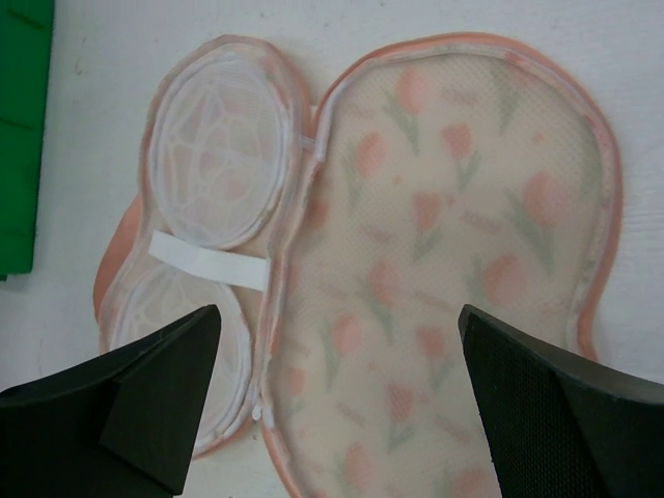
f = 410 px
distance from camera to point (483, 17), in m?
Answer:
I'd estimate 0.237 metres.
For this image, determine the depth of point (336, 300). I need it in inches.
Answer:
Roughly 10.7 inches.
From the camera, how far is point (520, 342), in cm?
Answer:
Estimated at 10.3 centimetres.
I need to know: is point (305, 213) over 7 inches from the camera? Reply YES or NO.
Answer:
YES
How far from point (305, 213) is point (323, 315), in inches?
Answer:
It's about 2.8 inches.
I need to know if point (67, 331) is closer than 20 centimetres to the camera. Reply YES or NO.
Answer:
NO
